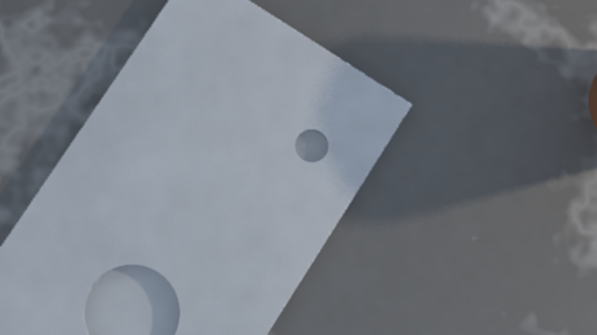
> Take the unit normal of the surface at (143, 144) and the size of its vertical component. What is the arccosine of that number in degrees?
About 0 deg.
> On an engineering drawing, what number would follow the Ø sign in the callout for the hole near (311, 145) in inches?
About 0.7 inches.
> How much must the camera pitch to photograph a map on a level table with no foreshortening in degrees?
About 7 deg.
